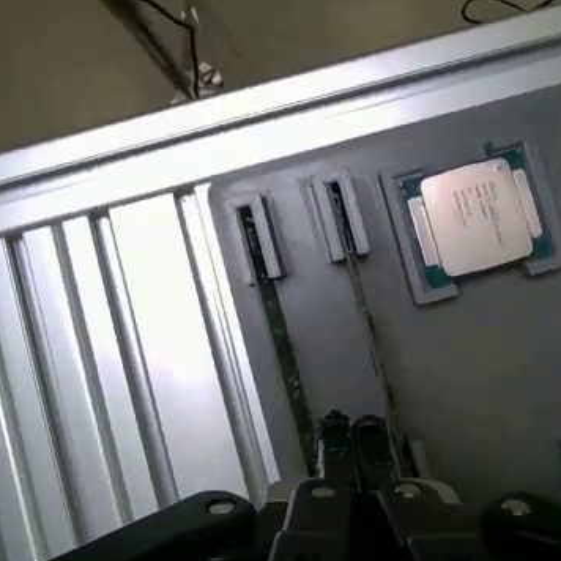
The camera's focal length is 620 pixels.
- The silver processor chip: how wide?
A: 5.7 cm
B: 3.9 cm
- B
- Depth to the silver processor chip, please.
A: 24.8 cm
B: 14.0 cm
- A
